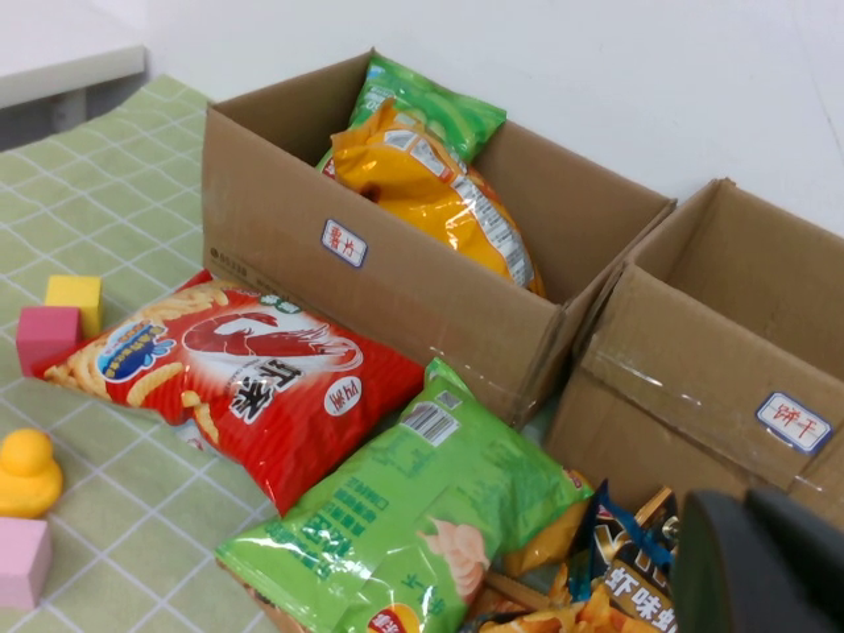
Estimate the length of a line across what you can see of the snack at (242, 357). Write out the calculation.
True size ≈ 11.3 cm
Edges: (194, 443), (277, 296)
Size in the image = √((277 - 194)² + (443 - 296)²) = 169 px
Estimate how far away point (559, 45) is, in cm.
66.4
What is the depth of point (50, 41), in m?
0.878
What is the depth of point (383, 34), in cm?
74.6
